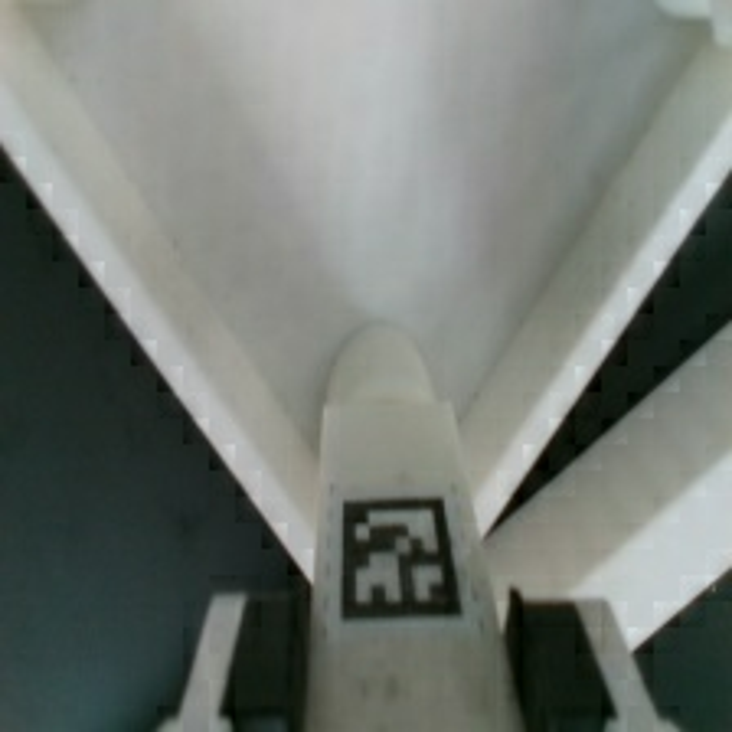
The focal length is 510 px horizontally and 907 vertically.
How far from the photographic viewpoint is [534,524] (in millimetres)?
159

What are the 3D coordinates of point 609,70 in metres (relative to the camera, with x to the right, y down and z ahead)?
(0.066, -0.046, 0.145)

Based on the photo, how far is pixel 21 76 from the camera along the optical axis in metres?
0.123

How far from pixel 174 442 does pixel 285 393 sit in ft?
0.115

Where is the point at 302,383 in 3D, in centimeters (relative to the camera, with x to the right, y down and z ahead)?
(-2.1, 0.4, 15.6)

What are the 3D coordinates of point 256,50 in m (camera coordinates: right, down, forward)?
(-0.030, -0.046, 0.137)

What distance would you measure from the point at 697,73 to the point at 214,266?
5.49 inches

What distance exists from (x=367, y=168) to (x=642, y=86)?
0.257 ft

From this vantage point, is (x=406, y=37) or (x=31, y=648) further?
(x=31, y=648)

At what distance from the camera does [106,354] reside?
0.494 ft

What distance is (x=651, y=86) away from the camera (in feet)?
0.479

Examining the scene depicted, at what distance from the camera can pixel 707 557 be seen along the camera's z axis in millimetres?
145

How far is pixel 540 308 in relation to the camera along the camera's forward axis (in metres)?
0.155

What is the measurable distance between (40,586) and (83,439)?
0.033 m

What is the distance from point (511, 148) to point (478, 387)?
0.136 feet

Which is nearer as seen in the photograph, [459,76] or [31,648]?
[459,76]

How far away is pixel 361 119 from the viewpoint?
0.143 meters

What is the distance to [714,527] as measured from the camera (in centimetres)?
14.4

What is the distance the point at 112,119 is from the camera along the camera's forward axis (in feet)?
0.451

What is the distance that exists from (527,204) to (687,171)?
4.0 centimetres
